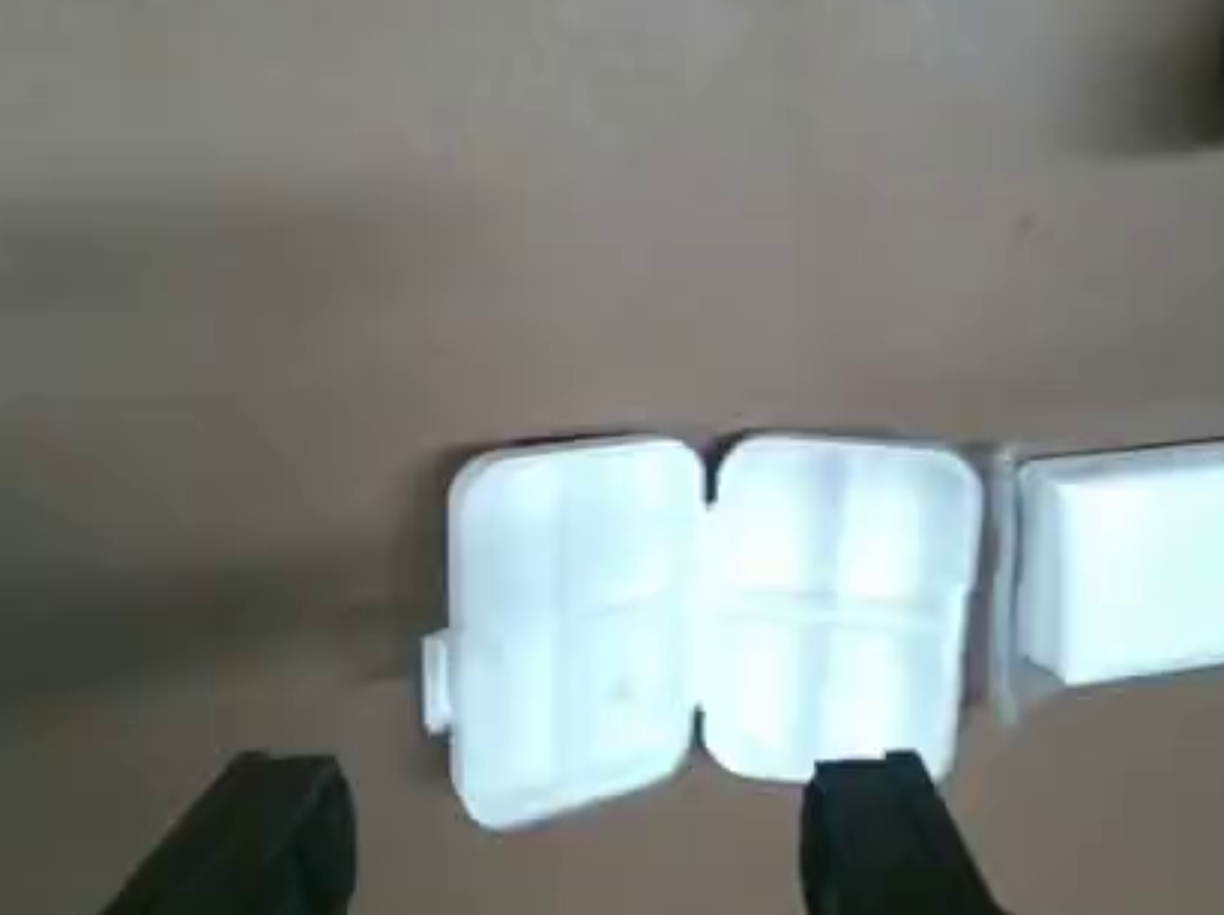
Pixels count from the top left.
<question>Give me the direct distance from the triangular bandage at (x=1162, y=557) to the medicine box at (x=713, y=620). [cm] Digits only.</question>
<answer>14.2</answer>
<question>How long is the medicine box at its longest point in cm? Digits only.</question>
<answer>15.7</answer>
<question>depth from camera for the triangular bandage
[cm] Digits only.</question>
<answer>36.0</answer>
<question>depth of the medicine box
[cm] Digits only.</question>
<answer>34.7</answer>
